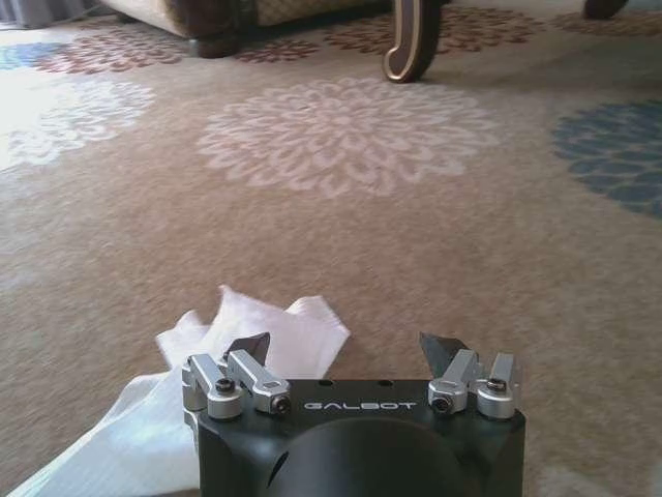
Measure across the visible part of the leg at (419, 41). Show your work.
Physical size: about 7.4 cm
Endpoints: (395, 37), (437, 44)
Size in pixels = sqrt((437 - 395)^2 + (44 - 37)^2) = 43 px
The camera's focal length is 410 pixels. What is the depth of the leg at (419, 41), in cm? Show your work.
Distance from the camera = focal length * physical size / size in pixels = 410 * 7.4 / 43 = 70.6 cm
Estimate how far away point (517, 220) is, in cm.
39.4
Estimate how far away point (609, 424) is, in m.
0.239
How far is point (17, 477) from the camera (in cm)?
23.6
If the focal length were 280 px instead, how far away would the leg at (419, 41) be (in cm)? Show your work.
Distance from the camera = focal length * physical size / size in pixels = 280 * 7.4 / 43 = 48.2 cm
